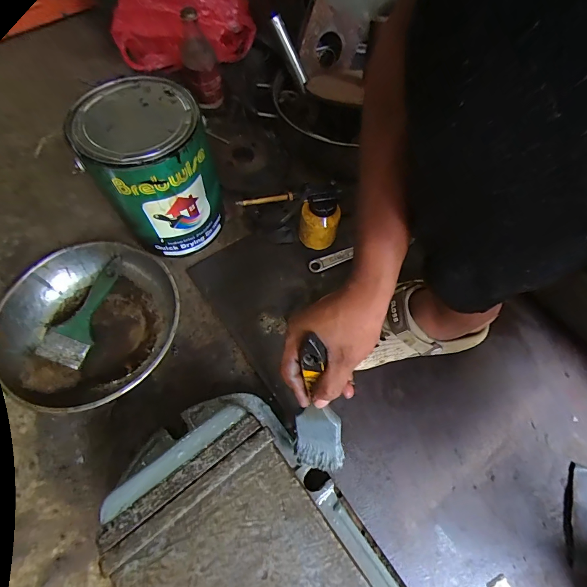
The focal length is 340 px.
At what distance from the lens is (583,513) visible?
414mm

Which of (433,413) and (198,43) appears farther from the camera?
(198,43)

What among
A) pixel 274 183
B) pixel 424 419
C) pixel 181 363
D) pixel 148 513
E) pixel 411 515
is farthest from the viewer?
pixel 274 183

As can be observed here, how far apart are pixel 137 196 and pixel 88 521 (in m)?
0.415

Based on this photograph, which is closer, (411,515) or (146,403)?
(411,515)

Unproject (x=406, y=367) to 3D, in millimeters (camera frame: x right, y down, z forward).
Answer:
(159, 104, 476)

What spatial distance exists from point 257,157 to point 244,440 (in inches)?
20.77

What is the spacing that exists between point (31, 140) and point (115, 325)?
55.3 cm

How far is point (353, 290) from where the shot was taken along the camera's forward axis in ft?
0.982

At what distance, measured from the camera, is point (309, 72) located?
67.5cm

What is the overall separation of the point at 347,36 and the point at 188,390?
0.690m

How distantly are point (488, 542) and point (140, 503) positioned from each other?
39.8cm

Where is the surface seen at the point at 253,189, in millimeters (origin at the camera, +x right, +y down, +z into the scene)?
(-76, -197, 639)

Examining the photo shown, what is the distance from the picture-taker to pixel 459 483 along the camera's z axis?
426 millimetres

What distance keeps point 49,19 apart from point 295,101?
4.448ft

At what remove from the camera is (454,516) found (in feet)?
1.348

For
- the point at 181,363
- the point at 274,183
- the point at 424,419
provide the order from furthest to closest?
the point at 274,183, the point at 181,363, the point at 424,419

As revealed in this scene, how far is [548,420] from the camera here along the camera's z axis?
463 millimetres

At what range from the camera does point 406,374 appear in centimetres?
47.4

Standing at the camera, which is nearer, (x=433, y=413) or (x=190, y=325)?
(x=433, y=413)

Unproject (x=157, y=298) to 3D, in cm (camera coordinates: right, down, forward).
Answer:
(-22.2, 0.8, 55.0)

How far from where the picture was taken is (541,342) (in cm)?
50.5

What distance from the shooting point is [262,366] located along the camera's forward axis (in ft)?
1.608
